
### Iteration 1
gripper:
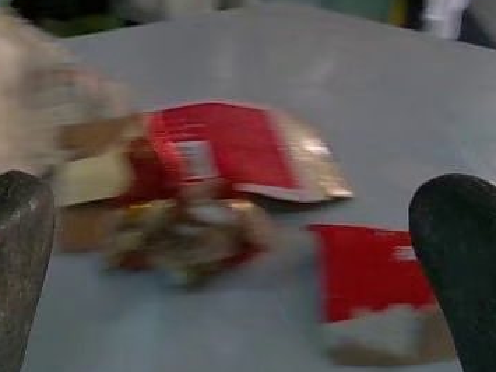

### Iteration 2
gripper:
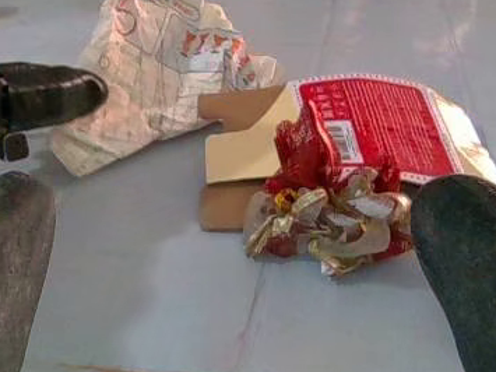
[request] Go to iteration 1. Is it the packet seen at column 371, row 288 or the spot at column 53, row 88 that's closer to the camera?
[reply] The packet seen at column 371, row 288.
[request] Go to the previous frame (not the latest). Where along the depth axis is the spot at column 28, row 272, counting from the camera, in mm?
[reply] 81mm.
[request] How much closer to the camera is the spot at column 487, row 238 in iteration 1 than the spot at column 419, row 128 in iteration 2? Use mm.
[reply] 251mm.
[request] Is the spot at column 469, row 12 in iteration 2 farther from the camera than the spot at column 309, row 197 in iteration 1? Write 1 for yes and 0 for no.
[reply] 1
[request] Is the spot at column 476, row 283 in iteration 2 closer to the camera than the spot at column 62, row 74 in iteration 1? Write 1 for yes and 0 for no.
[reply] 1
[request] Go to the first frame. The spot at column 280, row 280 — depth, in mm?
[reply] 274mm.
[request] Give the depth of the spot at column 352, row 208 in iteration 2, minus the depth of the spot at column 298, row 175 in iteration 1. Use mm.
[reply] -93mm.
